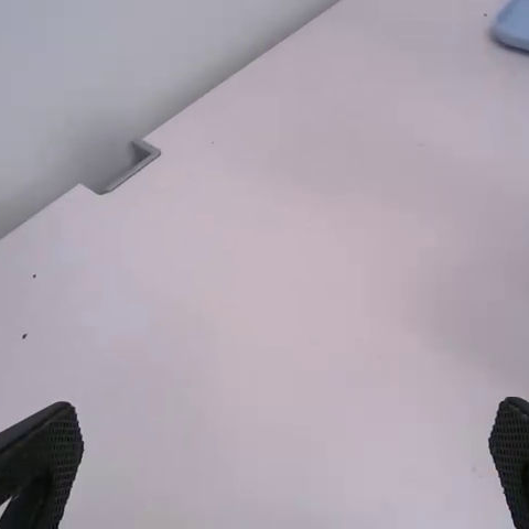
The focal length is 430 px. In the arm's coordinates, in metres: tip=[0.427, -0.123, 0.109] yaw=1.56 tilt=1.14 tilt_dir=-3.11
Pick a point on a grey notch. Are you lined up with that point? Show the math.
Grey notch: at (138, 166)
Where the gripper would land, going straight down: (317, 526)
Offset right in the image ≈ -0.138 m
Offset up in the image ≈ 0.265 m
Image right, in the arm's axes = (cos(yaw), sin(yaw)) = (cos(1.56), sin(1.56)) = (0.011, 1.000)
Image up, in the arm's axes = (-sin(yaw), cos(yaw)) = (-1.000, 0.011)
Move = offset right * image right + offset up * image up = -0.138 * (0.011, 1.000) + 0.265 * (-1.000, 0.011) = (-0.267, -0.135) m
Target = tip + move = (0.427, -0.123) + (-0.267, -0.135) = (0.160, -0.258) m
Distance to move = sqrt((-0.267)^2 + (-0.135)^2) = 0.299 m
Lined up (within 0.02 m)? 0.299 >= 0.02, so no
